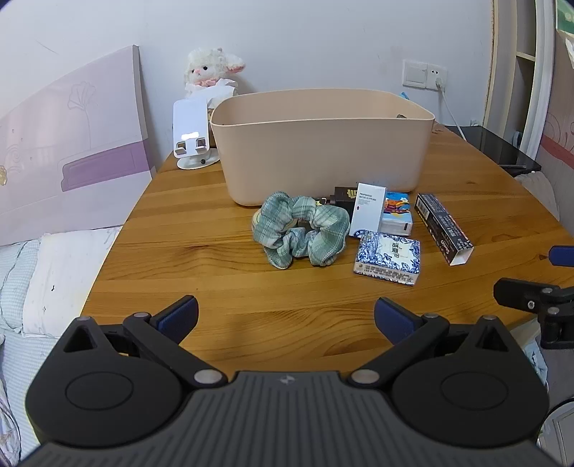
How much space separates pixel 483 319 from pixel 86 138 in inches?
36.89

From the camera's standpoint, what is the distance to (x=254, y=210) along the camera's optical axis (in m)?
0.357

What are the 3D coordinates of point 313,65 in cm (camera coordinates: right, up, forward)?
(7.3, 48.9, 66.1)

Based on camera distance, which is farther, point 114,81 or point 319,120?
point 114,81

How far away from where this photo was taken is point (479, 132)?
72.7 centimetres

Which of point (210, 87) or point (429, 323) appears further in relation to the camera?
point (210, 87)

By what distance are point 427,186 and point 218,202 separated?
32.7cm

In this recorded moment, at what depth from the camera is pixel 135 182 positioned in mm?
712

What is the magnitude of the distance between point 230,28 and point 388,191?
2.062 ft

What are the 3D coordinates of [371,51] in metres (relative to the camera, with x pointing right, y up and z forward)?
(0.251, 0.548, 0.633)

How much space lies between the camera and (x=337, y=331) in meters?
0.215

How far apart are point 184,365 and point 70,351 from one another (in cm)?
4.5

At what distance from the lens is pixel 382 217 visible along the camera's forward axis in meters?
0.289

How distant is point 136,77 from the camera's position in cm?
57.2

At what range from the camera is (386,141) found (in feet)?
0.956

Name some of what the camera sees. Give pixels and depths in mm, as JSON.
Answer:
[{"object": "blue-patterned box", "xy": [389, 257], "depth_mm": 244}, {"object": "white phone stand", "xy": [190, 135], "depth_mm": 438}, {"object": "plush lamb", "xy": [212, 72], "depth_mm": 557}, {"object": "colourful tissue pack", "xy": [396, 214], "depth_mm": 295}, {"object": "dark box", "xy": [346, 198], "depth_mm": 311}, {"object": "long dark carton", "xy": [443, 228], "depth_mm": 271}]

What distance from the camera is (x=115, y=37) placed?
1.655 feet

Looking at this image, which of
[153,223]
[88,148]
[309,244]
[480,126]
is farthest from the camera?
[480,126]
